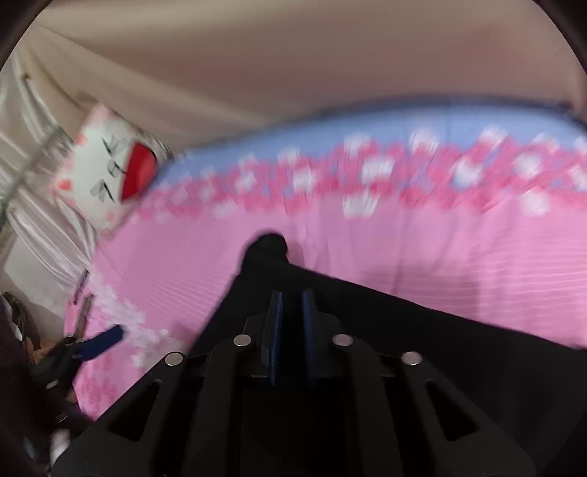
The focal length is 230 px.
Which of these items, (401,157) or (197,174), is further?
(197,174)

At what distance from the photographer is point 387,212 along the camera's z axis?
19.4cm

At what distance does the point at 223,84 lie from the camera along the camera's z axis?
25.7cm

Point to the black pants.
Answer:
[367, 311]

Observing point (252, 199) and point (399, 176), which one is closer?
point (399, 176)

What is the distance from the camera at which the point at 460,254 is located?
0.141 m

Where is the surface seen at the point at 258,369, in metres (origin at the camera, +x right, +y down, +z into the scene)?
(-0.012, 0.043, 0.067)

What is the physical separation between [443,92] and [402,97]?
60mm

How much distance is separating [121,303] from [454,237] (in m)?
0.464

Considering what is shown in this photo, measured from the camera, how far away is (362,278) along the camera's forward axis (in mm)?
170

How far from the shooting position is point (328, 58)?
18.7cm

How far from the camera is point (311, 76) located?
0.224 m

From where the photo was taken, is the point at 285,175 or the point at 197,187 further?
the point at 197,187

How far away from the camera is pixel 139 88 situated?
0.270m

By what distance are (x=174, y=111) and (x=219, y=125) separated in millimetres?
99

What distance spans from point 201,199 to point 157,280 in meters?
0.153

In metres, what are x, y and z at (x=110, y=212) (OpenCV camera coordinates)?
(-0.519, -0.084, 0.491)

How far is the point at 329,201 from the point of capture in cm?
23.2
